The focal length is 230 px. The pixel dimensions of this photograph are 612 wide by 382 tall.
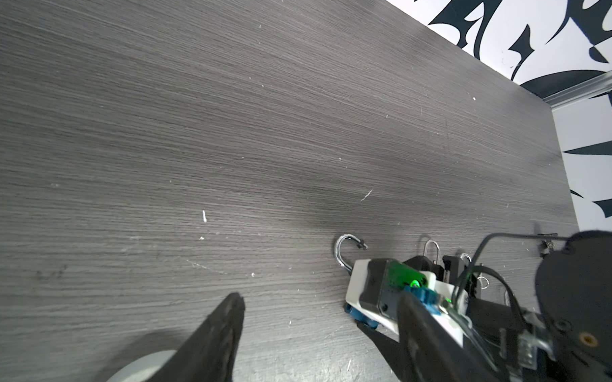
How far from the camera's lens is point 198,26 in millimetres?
236

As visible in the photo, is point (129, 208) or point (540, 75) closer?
point (129, 208)

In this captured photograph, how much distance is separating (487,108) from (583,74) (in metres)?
0.387

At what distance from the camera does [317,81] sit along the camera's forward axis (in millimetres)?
286

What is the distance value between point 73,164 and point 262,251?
16.2cm

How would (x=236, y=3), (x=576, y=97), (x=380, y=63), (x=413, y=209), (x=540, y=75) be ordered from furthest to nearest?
(x=576, y=97) > (x=540, y=75) > (x=380, y=63) > (x=413, y=209) > (x=236, y=3)

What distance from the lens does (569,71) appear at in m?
0.540

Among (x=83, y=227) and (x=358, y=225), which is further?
(x=358, y=225)

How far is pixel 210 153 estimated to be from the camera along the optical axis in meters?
0.222

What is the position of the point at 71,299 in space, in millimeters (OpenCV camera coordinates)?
(-163, 71, 172)

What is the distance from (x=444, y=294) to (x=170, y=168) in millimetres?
254

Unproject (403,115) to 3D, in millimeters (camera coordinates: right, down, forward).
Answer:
(154, -111, 343)

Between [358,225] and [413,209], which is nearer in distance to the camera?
[358,225]

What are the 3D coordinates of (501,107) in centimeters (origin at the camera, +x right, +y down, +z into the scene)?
(45.3, -18.1, 48.7)

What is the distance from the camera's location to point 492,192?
1.344 ft

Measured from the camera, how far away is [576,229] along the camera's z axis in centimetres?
53.7

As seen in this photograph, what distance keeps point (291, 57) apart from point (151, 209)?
219mm

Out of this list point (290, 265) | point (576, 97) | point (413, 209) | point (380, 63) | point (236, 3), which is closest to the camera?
point (290, 265)

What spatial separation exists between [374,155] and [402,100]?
11.7cm

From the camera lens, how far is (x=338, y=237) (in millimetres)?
263

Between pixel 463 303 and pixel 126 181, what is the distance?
0.287 metres

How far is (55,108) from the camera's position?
0.182 meters

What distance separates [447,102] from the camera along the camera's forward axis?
400 millimetres
